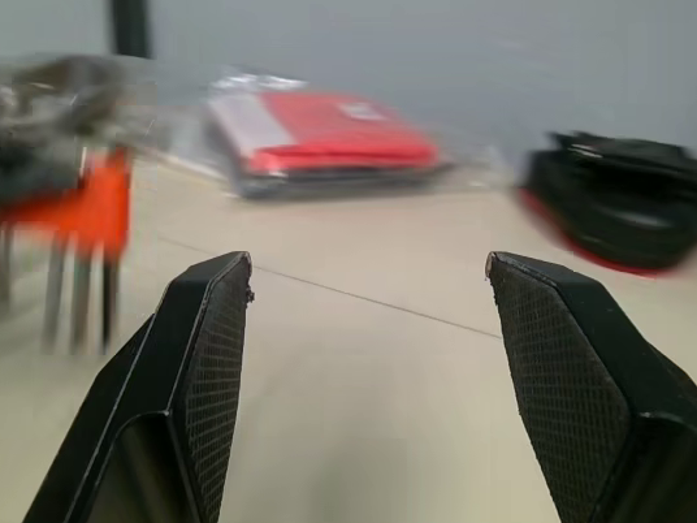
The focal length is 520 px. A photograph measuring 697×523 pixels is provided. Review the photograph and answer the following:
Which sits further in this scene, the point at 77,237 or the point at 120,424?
the point at 77,237

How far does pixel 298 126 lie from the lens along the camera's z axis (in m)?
0.527

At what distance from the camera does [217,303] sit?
7.5 cm

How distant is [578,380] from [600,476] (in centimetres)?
1.2

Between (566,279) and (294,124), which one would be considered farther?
(294,124)

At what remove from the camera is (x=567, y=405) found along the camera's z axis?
0.238ft

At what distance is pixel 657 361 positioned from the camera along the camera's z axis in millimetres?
68

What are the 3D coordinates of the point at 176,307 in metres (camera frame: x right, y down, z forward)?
(-0.024, 0.006, 0.070)

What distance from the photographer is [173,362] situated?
0.062m

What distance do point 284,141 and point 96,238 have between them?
1.159 ft

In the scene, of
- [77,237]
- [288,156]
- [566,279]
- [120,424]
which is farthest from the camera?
[288,156]

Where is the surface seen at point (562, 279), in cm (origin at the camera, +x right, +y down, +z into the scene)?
(3.3, 0.3, 8.1)

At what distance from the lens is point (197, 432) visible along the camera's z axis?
0.064 meters

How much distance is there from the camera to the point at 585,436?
0.068 meters

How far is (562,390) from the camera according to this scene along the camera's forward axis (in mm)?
74

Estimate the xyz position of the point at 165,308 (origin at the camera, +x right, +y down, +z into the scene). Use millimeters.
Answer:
(-25, 7, 70)

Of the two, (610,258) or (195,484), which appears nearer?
(195,484)

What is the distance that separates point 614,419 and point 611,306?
19 mm

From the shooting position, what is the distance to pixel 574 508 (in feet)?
0.234

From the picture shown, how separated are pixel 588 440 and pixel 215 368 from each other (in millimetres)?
50

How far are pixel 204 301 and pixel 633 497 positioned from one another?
5.9cm

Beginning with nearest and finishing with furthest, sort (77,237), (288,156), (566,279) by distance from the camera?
(566,279), (77,237), (288,156)
